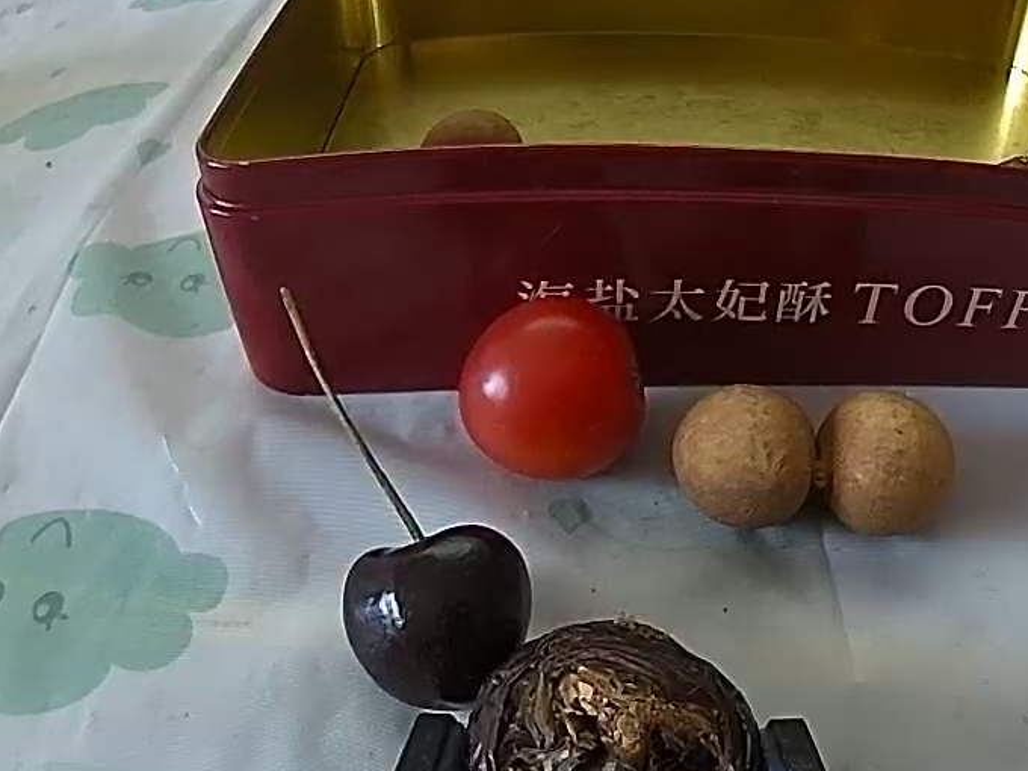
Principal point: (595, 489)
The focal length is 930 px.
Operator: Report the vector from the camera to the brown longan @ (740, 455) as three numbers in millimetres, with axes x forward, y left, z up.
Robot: (143, -20, 7)
